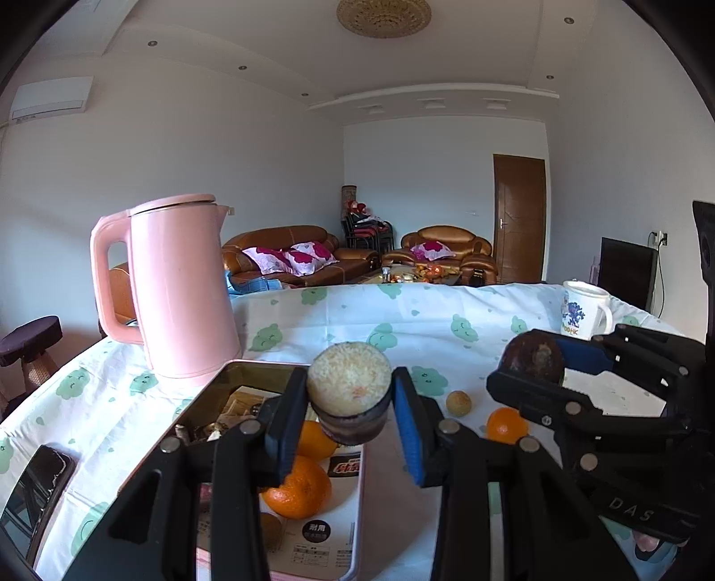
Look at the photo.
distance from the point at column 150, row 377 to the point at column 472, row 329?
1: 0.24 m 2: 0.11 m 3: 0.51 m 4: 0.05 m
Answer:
3: 0.51 m
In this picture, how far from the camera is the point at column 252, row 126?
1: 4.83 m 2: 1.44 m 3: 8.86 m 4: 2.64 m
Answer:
4: 2.64 m
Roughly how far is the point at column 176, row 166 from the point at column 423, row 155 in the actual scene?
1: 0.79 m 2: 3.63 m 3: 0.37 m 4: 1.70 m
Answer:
2: 3.63 m
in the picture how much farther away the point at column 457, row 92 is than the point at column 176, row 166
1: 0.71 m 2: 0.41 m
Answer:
1: 0.71 m
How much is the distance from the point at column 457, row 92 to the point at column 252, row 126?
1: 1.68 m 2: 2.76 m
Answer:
2: 2.76 m
